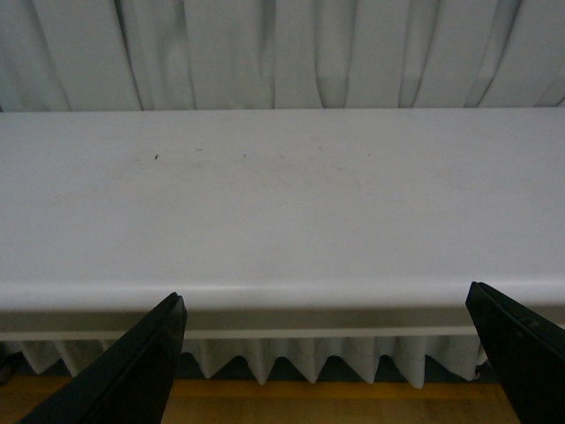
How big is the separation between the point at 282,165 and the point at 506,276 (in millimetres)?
280

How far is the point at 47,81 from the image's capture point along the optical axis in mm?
602

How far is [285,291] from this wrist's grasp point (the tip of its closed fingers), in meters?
0.18

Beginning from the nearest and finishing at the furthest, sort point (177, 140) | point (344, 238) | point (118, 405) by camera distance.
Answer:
point (118, 405)
point (344, 238)
point (177, 140)

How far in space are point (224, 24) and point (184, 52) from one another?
3.30 inches

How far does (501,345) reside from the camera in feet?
0.28

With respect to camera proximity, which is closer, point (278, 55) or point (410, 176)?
point (410, 176)

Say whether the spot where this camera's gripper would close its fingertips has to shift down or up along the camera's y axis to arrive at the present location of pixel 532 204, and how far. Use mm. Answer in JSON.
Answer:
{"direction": "up", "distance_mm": 36}

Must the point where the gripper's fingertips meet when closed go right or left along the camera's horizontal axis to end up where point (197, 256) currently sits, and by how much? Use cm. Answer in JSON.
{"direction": "left", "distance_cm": 8.4}

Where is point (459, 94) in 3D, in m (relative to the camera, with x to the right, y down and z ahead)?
(0.307, -0.212, 0.606)

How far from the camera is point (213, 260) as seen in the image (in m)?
0.31

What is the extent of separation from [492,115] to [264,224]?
0.52 metres

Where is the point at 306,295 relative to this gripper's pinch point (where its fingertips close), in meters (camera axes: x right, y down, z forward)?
(0.011, 0.039, 0.172)

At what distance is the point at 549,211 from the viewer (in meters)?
0.37

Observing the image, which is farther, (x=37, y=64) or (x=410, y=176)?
(x=37, y=64)

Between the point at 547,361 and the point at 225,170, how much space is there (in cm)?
41.5

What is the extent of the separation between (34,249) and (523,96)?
0.74 metres

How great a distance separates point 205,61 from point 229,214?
0.33 m

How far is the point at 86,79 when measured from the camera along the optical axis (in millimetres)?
596

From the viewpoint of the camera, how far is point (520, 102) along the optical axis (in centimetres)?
60.6

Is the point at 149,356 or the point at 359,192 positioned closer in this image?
the point at 149,356

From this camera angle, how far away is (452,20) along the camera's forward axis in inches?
21.25

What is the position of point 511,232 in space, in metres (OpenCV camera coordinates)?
(0.223, 0.016, 0.340)

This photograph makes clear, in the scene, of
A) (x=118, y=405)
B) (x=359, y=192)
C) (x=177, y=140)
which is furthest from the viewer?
(x=177, y=140)

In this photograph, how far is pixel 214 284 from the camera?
0.28m

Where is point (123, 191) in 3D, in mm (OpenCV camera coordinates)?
(-192, -30, 420)

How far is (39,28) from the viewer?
55.0 centimetres
